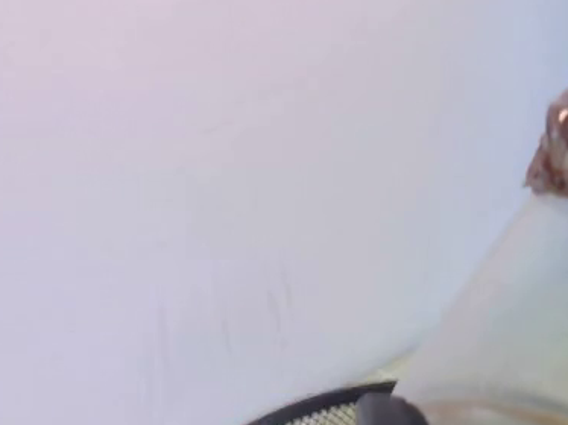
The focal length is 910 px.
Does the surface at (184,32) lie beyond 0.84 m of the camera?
Nope
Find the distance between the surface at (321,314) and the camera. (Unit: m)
Roughly 0.771 m
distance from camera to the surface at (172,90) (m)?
Roughly 0.604 m
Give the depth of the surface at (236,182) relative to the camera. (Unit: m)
Roughly 0.664 m
